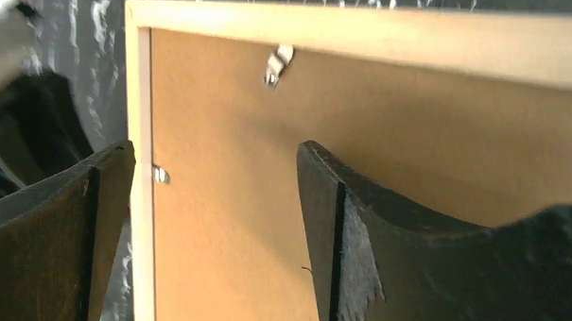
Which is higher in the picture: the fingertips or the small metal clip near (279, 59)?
the small metal clip near (279, 59)
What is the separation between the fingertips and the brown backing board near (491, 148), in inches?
3.5 in
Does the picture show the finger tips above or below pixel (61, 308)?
above
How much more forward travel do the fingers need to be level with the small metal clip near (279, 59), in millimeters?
40 mm
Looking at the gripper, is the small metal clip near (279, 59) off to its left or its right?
right
